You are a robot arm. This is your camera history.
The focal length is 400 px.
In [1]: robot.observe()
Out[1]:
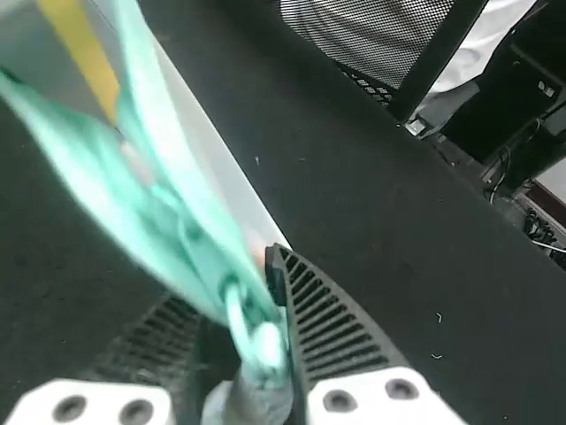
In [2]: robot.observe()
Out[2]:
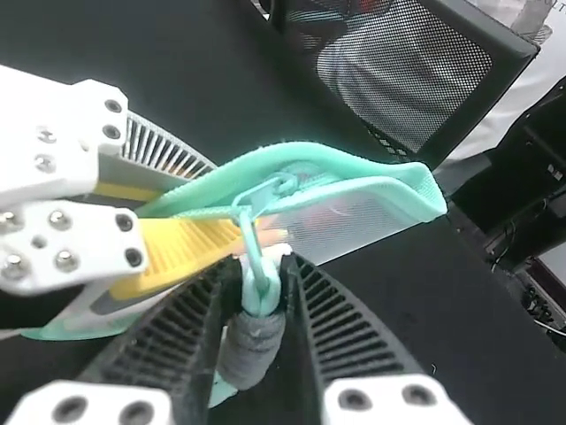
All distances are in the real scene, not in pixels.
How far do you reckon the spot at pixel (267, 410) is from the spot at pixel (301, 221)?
About 7.4 in.

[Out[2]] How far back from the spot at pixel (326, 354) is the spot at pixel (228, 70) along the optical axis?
About 16.0 in.

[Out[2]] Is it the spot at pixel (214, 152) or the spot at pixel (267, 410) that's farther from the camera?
The spot at pixel (214, 152).

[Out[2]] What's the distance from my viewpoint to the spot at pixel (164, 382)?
About 3.2 in.

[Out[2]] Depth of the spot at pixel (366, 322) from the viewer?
About 3.8 in.

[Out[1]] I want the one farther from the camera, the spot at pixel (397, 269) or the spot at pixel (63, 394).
The spot at pixel (397, 269).

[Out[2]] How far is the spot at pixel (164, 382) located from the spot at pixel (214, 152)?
About 13.6 in.

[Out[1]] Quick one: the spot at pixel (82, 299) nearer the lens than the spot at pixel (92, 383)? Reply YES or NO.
NO.

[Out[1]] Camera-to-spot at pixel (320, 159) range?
About 16.7 in.

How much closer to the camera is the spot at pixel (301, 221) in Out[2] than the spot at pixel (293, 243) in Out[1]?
7.1 in.

